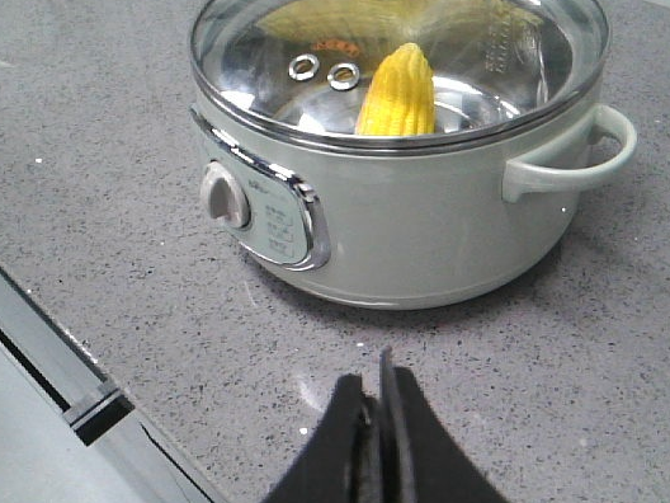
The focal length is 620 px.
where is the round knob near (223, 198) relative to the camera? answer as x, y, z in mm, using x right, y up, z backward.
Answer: (-79, 29, -350)
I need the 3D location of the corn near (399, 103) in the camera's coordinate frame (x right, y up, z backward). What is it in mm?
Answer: (22, 93, -395)
